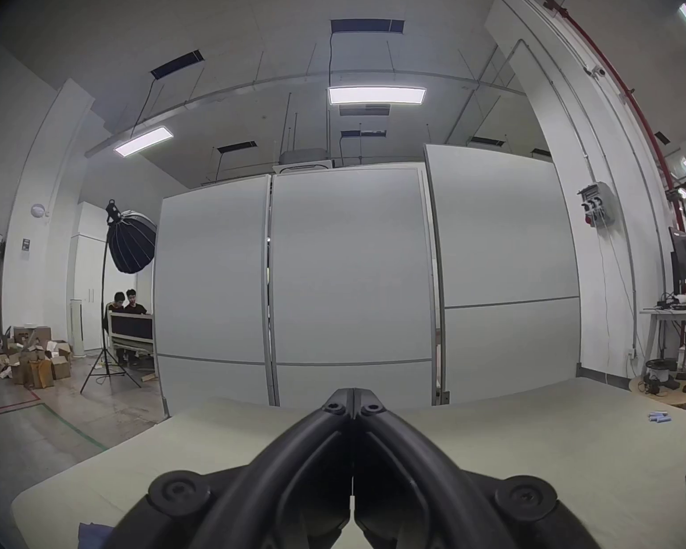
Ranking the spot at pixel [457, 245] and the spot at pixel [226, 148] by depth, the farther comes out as the spot at pixel [226, 148].
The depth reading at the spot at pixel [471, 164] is 1.47 meters.
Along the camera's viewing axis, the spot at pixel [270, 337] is 1.44 meters out.
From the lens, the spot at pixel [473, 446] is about 0.59 meters away.
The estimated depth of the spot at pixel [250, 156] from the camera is 6.91 meters.
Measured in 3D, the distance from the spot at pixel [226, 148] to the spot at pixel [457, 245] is 7.37 meters.
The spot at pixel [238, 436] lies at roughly 0.72 meters from the camera.
